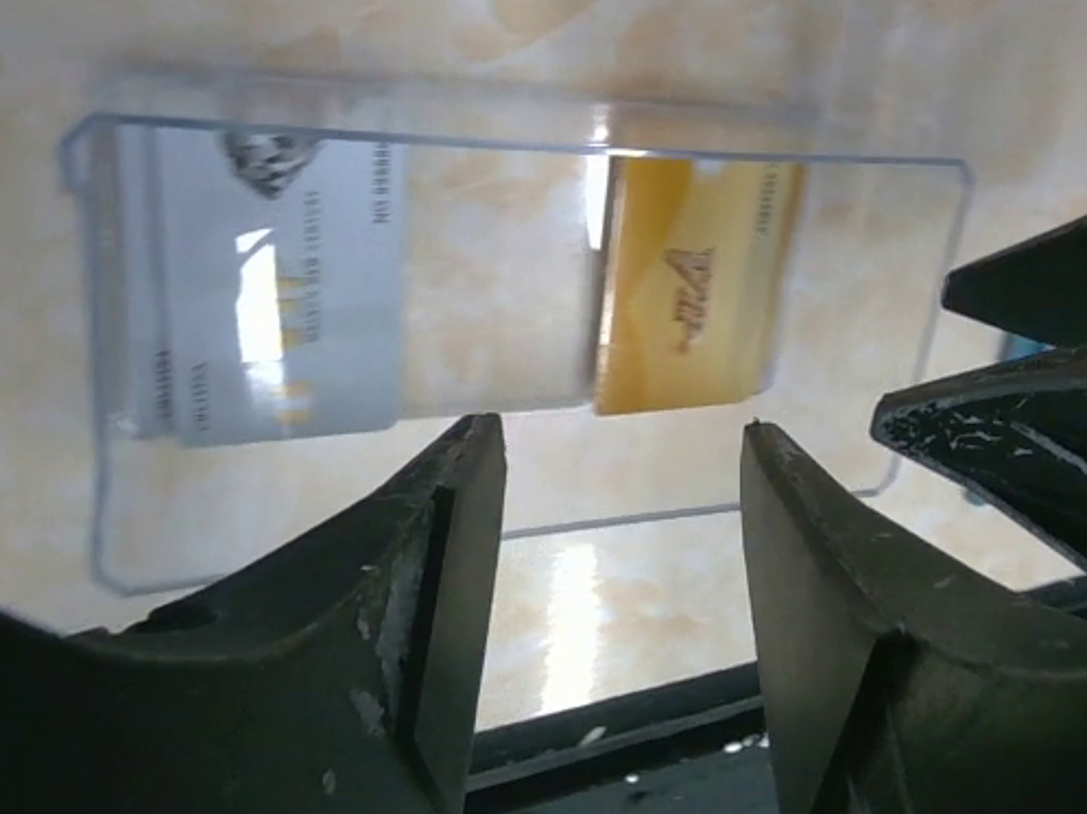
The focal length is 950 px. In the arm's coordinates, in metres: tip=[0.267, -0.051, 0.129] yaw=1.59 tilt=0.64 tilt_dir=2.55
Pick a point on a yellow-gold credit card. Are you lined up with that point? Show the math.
Yellow-gold credit card: at (699, 214)
Where the gripper would land, going straight down: (444, 255)
Error right in the image ~ 0.073 m
Error up in the image ~ 0.006 m
Image right, in the arm's axes = (cos(yaw), sin(yaw)) = (cos(1.59), sin(1.59)) = (-0.019, 1.000)
Image up, in the arm's axes = (-sin(yaw), cos(yaw)) = (-1.000, -0.019)
Move = error right * image right + error up * image up = 0.073 * (-0.019, 1.000) + 0.006 * (-1.000, -0.019) = (-0.007, 0.073) m
New position = tip + move = (0.267, -0.051) + (-0.007, 0.073) = (0.260, 0.022) m
Distance to move = sqrt((-0.007)**2 + 0.073**2) = 0.073 m
Lined up (within 0.02 m)? 0.073 >= 0.02, so no
